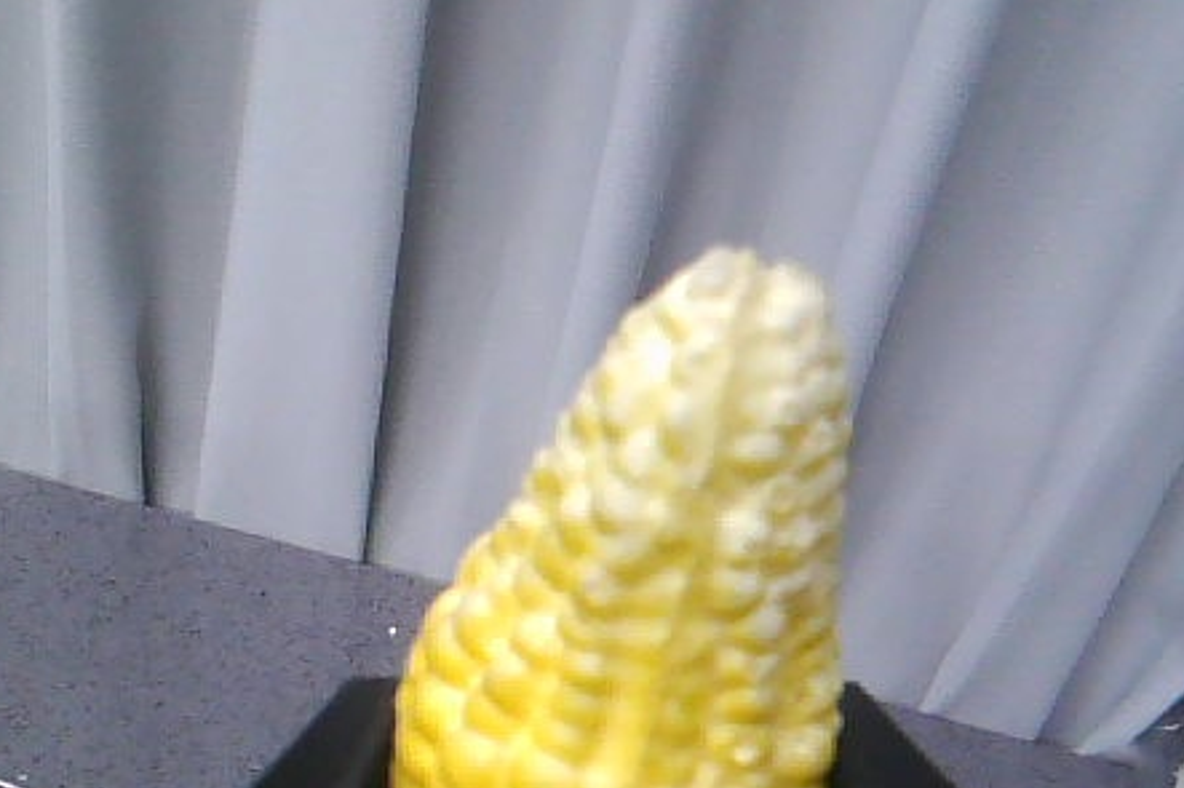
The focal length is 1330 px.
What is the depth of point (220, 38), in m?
0.621
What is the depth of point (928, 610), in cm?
75.0
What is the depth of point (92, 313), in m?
0.703
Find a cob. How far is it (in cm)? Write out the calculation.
Location: (616, 735)
Endpoints: (407, 677), (835, 717)
Size in the image = sqrt((835 - 407)^2 + (717 - 677)^2) = 430 px
True size: about 3.3 cm
Depth = focal length * true size / size in the image = 1330 * 3.3 / 430 = 10.2 cm
